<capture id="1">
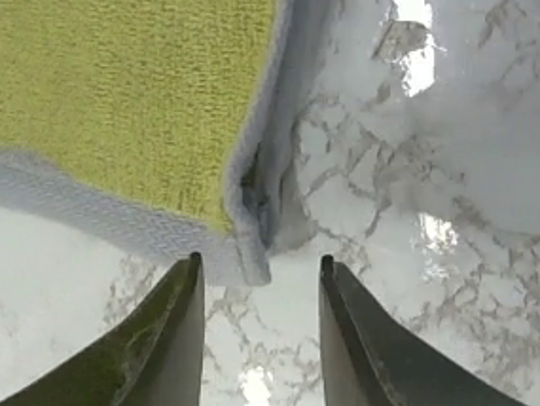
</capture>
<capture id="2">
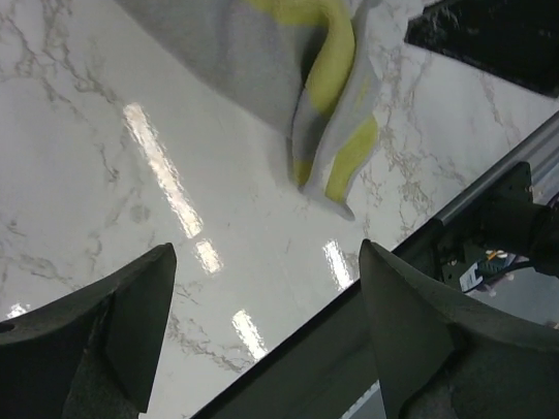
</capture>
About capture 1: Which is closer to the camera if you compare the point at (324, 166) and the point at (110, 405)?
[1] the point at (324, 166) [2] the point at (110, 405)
[2]

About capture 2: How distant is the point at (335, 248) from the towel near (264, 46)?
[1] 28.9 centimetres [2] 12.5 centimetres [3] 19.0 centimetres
[3]

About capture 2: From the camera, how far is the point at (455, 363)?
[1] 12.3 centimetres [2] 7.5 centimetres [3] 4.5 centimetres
[2]

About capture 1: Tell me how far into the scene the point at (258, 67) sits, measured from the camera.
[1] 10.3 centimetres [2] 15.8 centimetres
[2]

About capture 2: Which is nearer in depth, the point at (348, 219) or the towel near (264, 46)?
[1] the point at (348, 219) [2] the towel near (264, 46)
[2]

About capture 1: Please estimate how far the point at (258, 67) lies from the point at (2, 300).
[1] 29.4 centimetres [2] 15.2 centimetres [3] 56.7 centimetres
[2]

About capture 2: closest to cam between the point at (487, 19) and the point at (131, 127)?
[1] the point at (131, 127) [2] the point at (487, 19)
[2]

